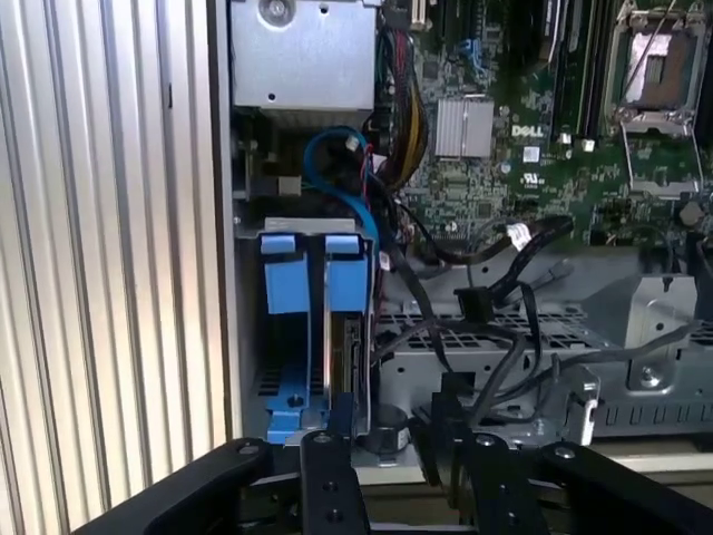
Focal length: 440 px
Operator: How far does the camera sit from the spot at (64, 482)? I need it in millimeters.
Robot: 406 mm.
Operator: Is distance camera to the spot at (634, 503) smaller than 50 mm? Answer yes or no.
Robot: No.
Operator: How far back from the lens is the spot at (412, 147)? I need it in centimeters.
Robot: 27.1 cm.
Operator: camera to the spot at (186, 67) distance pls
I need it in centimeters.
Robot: 34.4 cm.
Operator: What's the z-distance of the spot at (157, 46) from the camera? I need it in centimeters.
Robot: 33.9 cm.
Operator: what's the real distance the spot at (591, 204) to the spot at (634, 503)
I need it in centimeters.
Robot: 33.3 cm.
